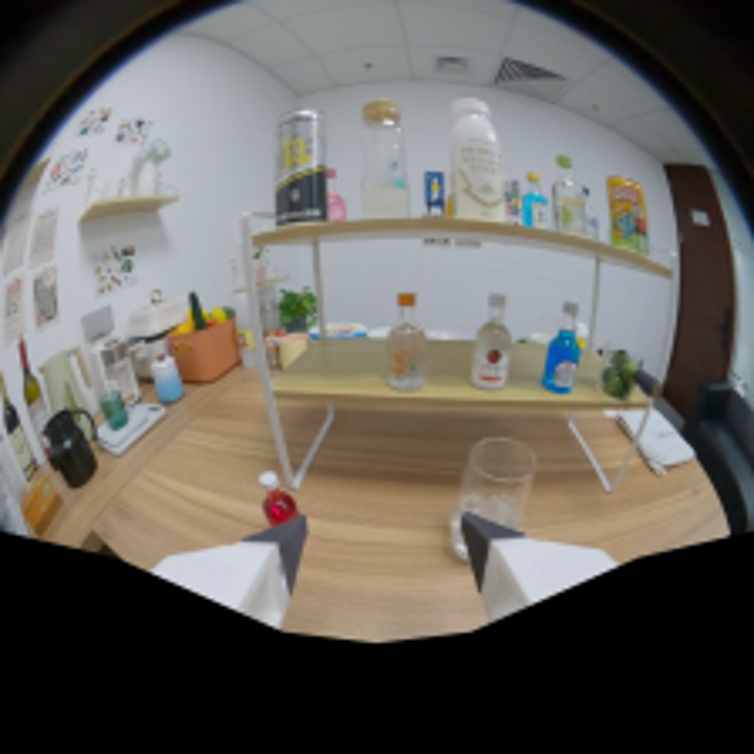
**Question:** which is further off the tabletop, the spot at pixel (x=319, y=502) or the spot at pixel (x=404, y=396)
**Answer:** spot at pixel (x=404, y=396)

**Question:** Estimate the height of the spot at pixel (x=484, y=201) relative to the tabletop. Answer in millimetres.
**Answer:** 349

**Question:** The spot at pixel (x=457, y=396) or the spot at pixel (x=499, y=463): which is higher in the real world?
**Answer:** spot at pixel (x=457, y=396)

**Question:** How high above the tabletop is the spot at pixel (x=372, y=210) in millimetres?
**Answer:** 339

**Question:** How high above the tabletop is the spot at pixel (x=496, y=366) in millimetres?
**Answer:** 188

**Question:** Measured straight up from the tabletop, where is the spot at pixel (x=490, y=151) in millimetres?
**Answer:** 404

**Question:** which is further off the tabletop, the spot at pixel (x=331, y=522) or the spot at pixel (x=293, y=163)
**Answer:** spot at pixel (x=293, y=163)

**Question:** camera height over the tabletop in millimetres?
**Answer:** 299

